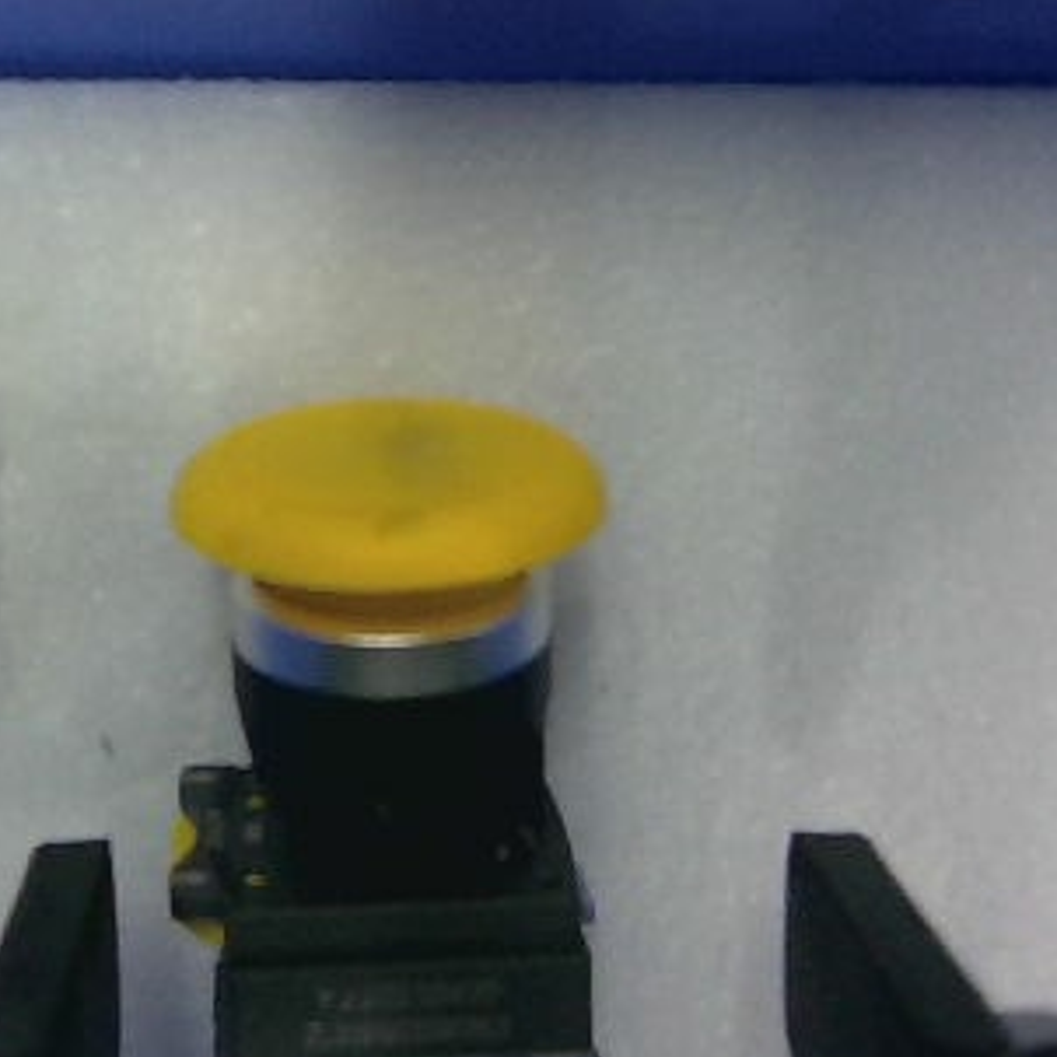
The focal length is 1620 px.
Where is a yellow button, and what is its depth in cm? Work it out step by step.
Location: (358, 495)
Edges: (176, 495), (603, 495)
Size in pixels = 603 − 176 = 427 px
Real size ≈ 3.8 cm
Depth = focal length × real size ÷ size in pixels = 1620 × 3.8 ÷ 427 = 14.4 cm
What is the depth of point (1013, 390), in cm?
16.7
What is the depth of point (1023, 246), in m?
0.165
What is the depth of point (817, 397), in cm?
16.6
